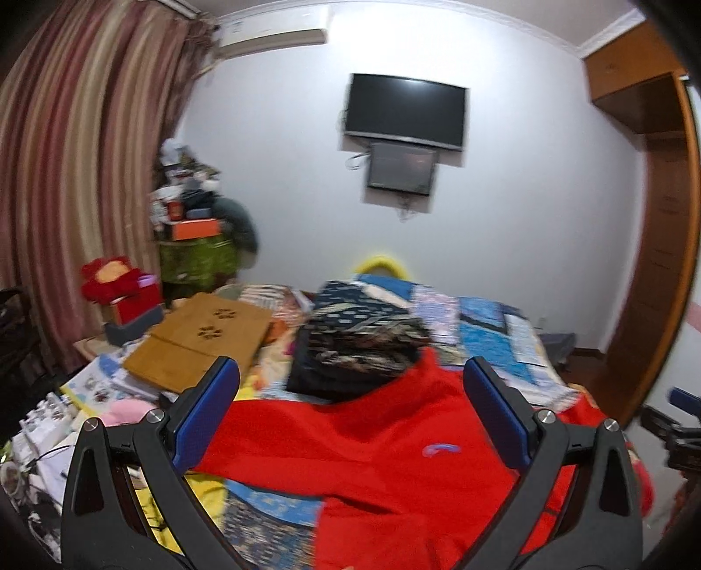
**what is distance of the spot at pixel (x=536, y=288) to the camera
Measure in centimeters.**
155.2 cm

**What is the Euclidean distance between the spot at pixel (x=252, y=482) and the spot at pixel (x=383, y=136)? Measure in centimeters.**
158.2 cm

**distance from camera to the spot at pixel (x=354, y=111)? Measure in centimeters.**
133.7 cm

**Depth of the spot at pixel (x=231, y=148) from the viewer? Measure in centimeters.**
155.7 cm

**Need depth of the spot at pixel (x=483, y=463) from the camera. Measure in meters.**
0.305 m

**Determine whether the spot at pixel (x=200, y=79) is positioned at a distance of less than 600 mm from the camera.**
No

